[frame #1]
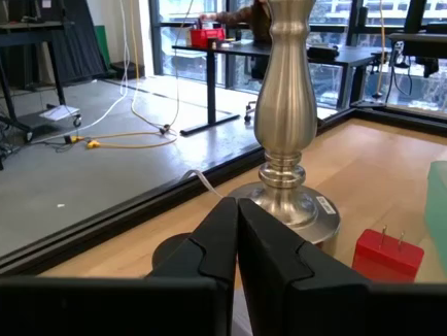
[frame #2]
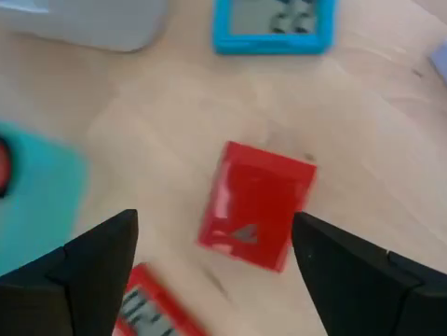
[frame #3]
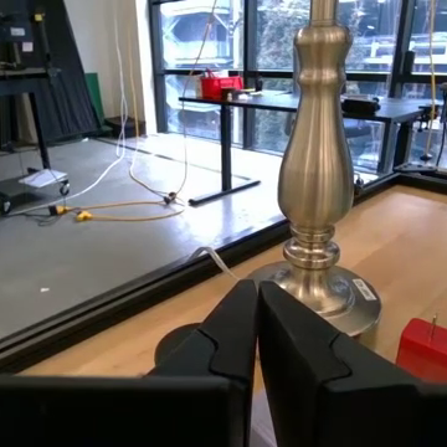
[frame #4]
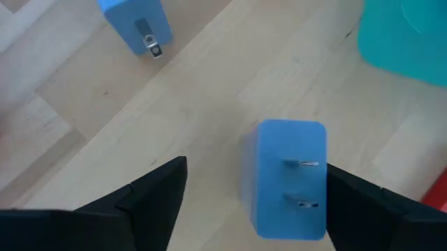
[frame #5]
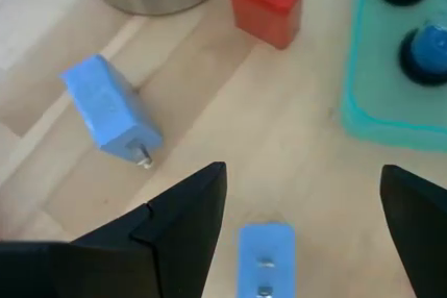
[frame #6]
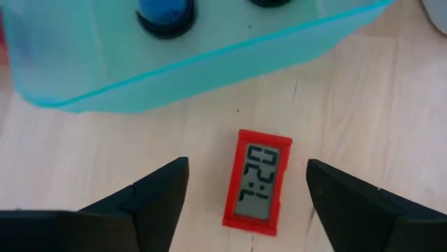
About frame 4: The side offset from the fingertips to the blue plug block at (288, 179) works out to 1.4 centimetres to the right.
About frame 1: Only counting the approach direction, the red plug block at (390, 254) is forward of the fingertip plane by 12.4 centimetres.
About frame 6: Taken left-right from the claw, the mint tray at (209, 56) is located 1.7 centimetres to the left.
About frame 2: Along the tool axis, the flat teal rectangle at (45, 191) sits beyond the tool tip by 8.8 centimetres.
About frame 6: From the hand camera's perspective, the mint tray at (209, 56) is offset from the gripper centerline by 5.1 centimetres up.
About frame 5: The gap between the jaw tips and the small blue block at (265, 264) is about 7.2 centimetres.
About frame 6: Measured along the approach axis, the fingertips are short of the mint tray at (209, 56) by 0.6 centimetres.
